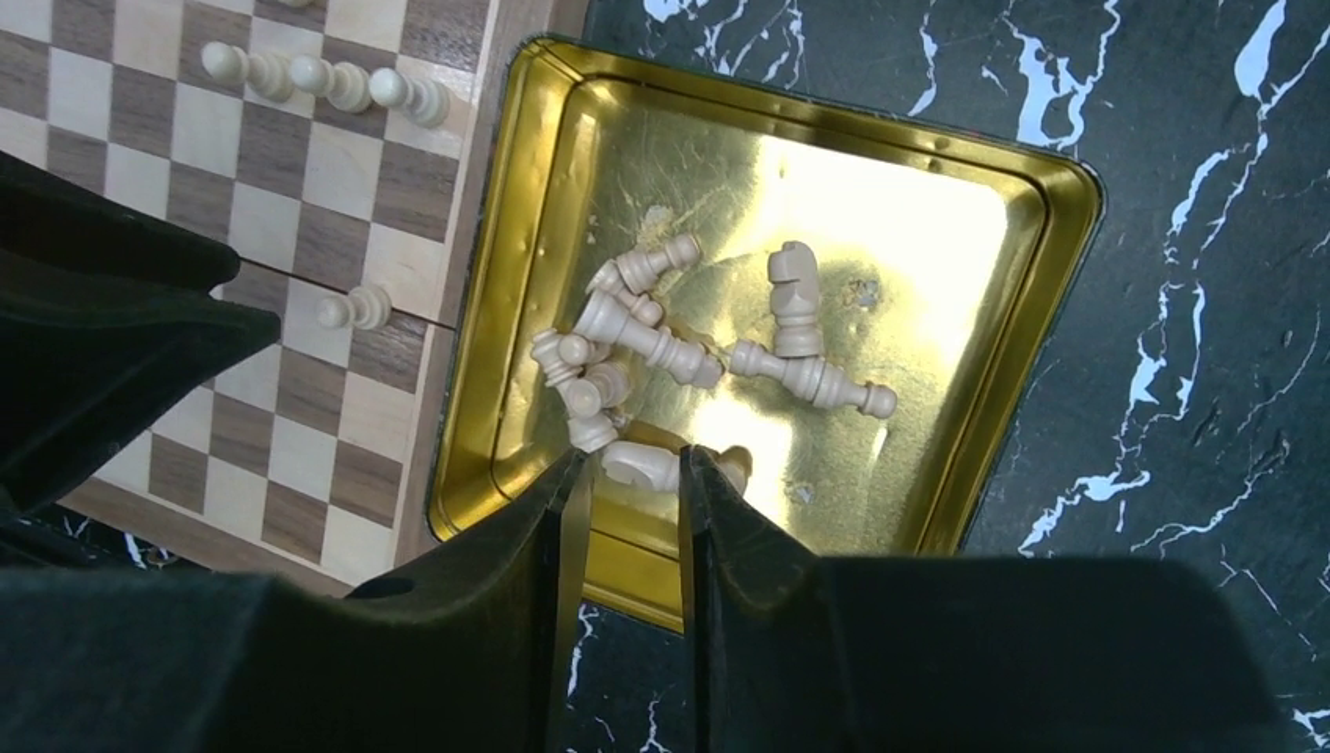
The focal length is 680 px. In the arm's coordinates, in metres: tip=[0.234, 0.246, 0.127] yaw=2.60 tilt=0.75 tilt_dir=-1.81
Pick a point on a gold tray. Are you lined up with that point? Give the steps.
Gold tray: at (648, 149)
Going straight down, the gripper lands at: (715, 388)
Gap right in the picture ≈ -0.026 m
Gap up in the picture ≈ 0.084 m
Picture right, in the arm's axes = (cos(yaw), sin(yaw)) = (cos(2.60), sin(2.60)) = (-0.857, 0.516)
Picture up, in the arm's axes = (-sin(yaw), cos(yaw)) = (-0.516, -0.857)
Move = gap right × picture right + gap up × picture up = -0.026 × (-0.857, 0.516) + 0.084 × (-0.516, -0.857) = (-0.021, -0.085) m
Target = tip + move = (0.234, 0.246) + (-0.021, -0.085) = (0.213, 0.161) m
Distance to move = √((-0.021)² + (-0.085)²) = 0.088 m
Lined up (within 0.02 m)? 0.088 ≥ 0.02, so no
